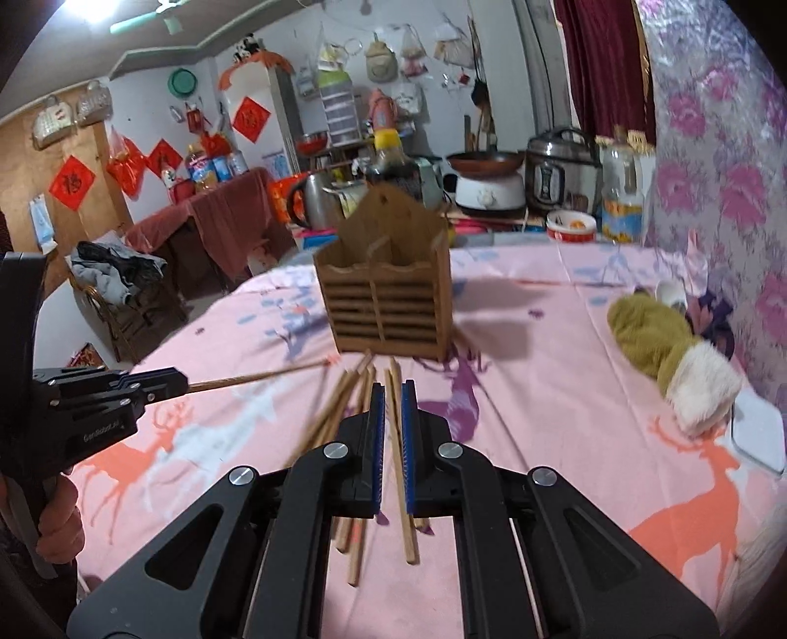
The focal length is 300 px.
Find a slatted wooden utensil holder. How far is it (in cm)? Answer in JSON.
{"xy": [383, 278], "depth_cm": 31.7}
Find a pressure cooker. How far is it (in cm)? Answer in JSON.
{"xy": [561, 158], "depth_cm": 68.7}
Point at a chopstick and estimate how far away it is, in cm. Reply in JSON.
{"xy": [225, 382], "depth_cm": 35.6}
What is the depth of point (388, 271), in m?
0.311
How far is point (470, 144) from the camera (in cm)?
203.3
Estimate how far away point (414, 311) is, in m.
0.326
